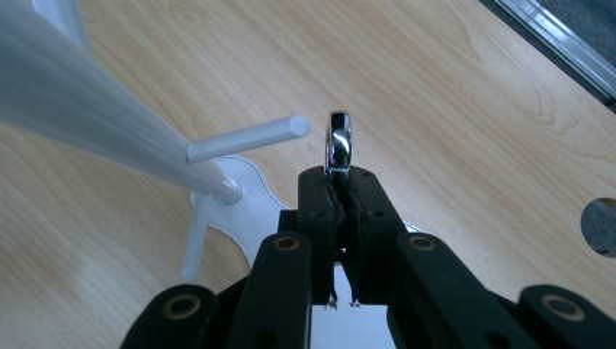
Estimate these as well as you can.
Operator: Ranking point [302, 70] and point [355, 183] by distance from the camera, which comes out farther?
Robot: Point [302, 70].
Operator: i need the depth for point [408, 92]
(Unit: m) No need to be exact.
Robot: 0.28 metres.
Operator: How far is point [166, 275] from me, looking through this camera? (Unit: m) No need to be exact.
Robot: 0.25 metres.
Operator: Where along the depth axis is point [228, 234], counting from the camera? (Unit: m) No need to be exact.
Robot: 0.24 metres.
